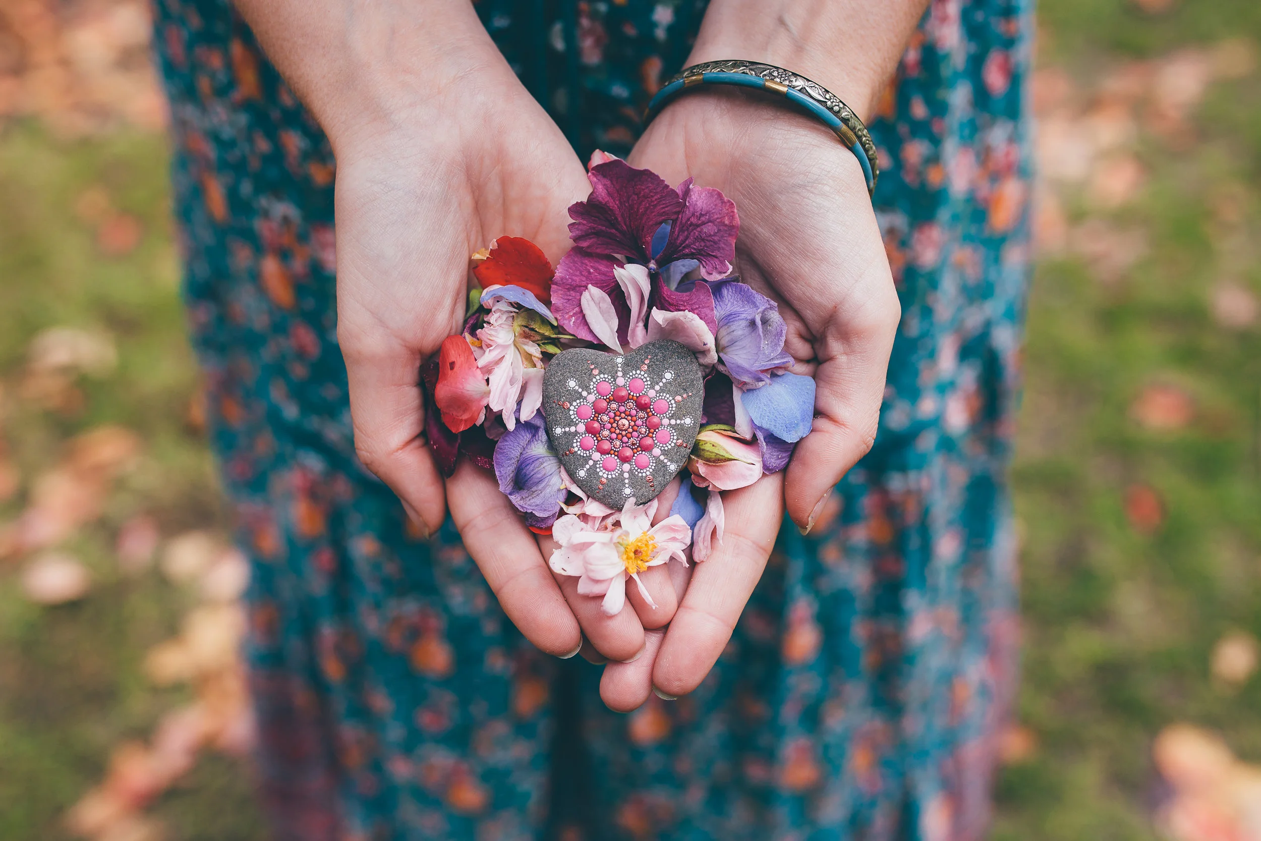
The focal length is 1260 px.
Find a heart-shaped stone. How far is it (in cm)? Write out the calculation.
Location: (623, 417)
Edges: (569, 474), (687, 349)
Span in the image = √((687 - 569)² + (474 - 349)²) = 172 px
Real span ≈ 5.6 cm
Depth = focal length · real span / span in the image = 1260 · 5.6 / 172 = 41.0 cm
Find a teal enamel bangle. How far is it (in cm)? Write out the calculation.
Location: (785, 90)
Edges: (681, 69), (870, 135)
Span in the image = √((870 - 681)² + (135 - 69)²) = 200 px
Real span ≈ 5.9 cm
Depth = focal length · real span / span in the image = 1260 · 5.9 / 200 = 37.2 cm
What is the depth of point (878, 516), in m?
0.45
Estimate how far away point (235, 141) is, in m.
0.41
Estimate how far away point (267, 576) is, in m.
0.52
